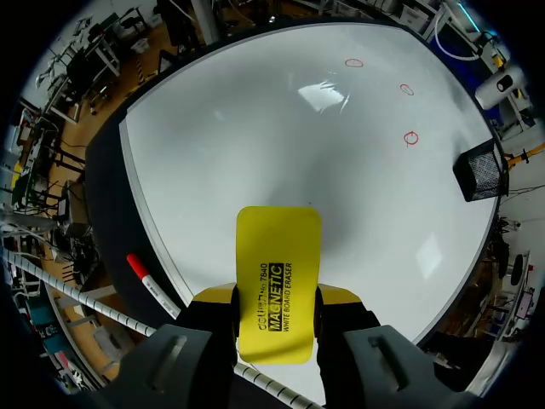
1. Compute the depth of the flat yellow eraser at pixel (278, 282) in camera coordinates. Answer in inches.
3.6 in
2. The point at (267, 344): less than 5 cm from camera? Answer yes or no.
no
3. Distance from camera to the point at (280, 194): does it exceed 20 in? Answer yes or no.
no
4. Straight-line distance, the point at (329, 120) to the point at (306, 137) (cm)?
4.0 cm
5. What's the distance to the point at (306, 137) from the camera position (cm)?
18.8 cm
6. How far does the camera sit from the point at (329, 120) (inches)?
7.5 in
